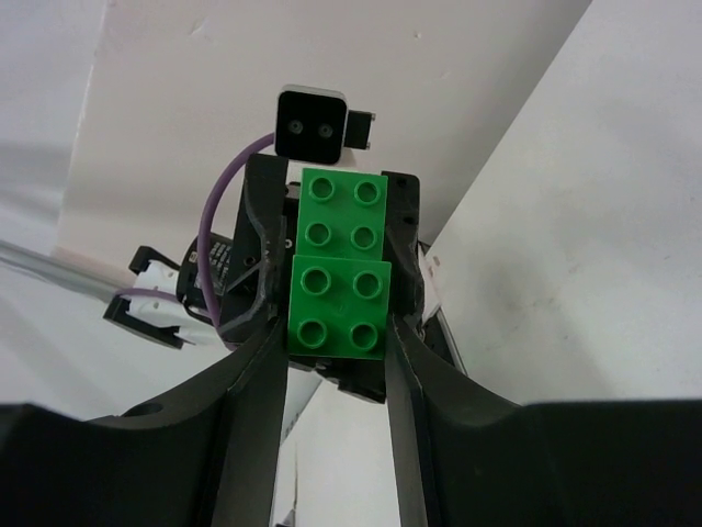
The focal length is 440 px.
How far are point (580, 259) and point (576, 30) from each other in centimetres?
33.6

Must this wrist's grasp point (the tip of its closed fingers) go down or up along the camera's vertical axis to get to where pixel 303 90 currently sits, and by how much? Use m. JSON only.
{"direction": "up", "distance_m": 0.125}

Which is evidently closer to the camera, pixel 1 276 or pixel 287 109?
pixel 287 109

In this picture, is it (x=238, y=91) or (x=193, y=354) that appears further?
(x=193, y=354)

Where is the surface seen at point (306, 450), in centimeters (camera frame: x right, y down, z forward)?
(-9.3, 36.9, 86.7)

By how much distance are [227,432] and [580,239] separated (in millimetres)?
399

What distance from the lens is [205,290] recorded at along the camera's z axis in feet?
0.97

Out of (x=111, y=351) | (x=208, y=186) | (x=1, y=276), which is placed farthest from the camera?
(x=111, y=351)

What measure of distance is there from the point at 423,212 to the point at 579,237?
0.37m

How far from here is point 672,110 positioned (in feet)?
1.16

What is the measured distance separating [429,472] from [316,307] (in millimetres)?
82

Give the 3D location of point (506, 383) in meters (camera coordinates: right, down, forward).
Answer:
(0.146, 0.112, 0.413)

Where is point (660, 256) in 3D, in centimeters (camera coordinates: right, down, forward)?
(22.5, -0.8, 31.4)

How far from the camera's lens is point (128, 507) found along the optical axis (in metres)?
0.05

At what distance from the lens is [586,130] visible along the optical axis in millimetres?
448

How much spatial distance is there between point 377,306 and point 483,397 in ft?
0.22

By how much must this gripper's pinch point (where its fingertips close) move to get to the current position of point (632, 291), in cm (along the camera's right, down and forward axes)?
(21.6, 0.0, 17.5)

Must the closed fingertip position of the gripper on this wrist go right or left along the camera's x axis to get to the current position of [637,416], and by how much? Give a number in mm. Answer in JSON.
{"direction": "right", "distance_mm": 27}

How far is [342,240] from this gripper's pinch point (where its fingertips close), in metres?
0.03

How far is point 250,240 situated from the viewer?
22.6cm

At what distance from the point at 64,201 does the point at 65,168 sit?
0.168 ft

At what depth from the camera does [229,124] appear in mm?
640

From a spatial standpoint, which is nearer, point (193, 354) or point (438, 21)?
point (438, 21)

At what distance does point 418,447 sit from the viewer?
7.1 centimetres

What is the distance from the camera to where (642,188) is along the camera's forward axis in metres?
0.35

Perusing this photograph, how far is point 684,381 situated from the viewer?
266 millimetres

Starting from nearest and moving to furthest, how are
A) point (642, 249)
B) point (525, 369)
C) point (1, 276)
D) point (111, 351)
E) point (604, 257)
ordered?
1. point (642, 249)
2. point (604, 257)
3. point (525, 369)
4. point (1, 276)
5. point (111, 351)
